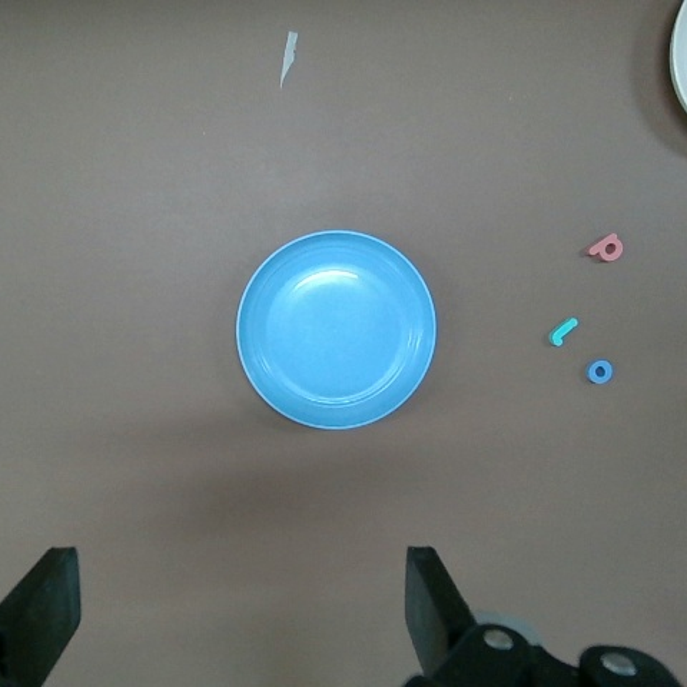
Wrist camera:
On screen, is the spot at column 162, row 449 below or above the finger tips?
above

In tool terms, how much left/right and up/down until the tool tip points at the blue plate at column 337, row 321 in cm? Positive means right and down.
(6.8, -5.6)

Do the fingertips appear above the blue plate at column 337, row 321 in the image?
no

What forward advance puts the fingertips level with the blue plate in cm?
40.8

